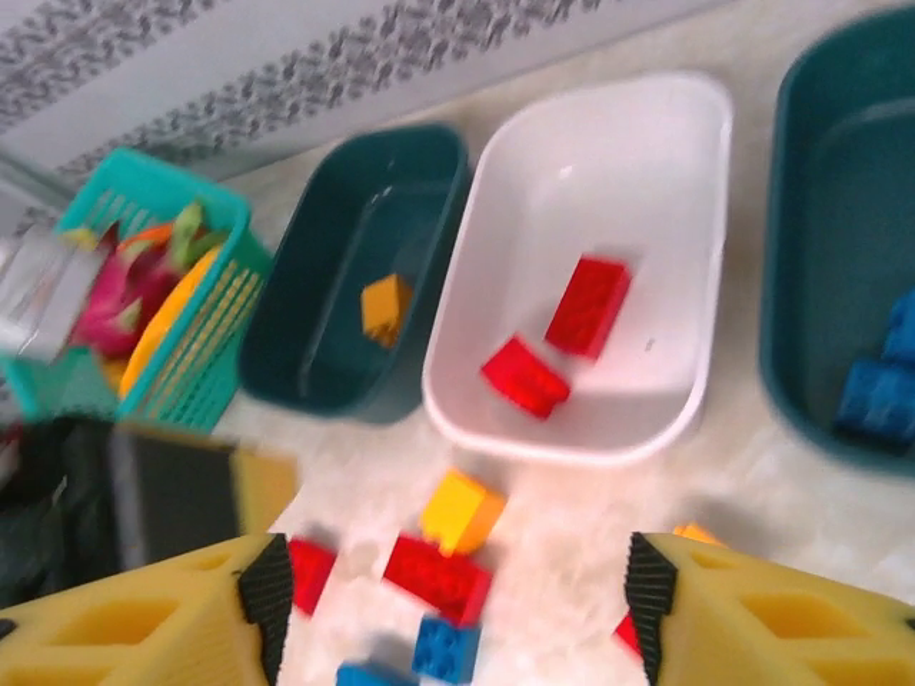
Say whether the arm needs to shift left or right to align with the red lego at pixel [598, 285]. Should be right.
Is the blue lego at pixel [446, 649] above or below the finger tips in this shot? The blue lego at pixel [446, 649] appears below the finger tips in the shot.
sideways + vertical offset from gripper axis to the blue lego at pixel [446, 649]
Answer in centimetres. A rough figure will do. You'd move 1 centimetre to the left and 22 centimetres down.
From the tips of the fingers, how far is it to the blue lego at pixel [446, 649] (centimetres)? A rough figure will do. 27 centimetres away.
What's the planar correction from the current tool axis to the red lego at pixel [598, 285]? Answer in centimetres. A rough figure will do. To center the red lego at pixel [598, 285] on the tool axis, the gripper moves 9 centimetres right and 5 centimetres down.
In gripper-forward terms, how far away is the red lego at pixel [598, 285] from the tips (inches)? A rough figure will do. Looks like 11 inches.
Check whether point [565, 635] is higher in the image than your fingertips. No.
